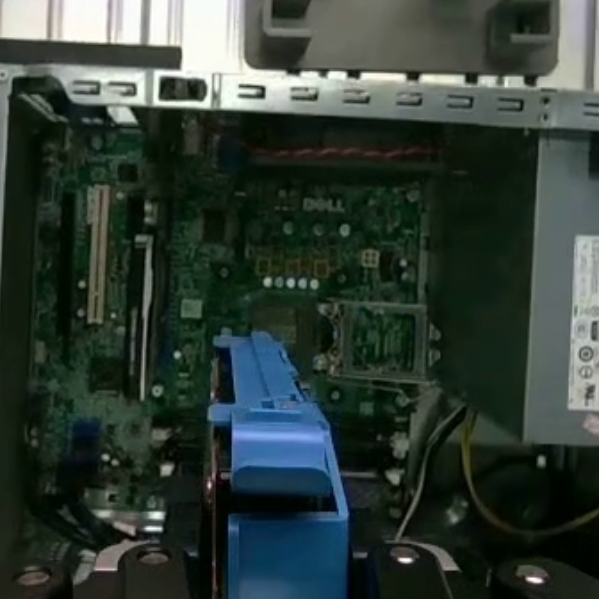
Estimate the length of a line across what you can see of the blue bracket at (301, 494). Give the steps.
Real span ≈ 2.1 cm
Edges: (231, 500), (343, 491)
Apparent span = sqrt((343 - 231)^2 + (500 - 491)^2) = 112 px
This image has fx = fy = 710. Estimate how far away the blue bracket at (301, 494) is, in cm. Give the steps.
Distance from the camera = focal length * real span / apparent span = 710 * 2.1 / 112 = 13.3 cm
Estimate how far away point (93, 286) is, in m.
0.438
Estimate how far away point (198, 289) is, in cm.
45.1
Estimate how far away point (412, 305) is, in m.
0.444
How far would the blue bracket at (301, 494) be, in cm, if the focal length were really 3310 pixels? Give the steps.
Distance from the camera = focal length * real span / apparent span = 3310 * 2.1 / 112 = 62.1 cm
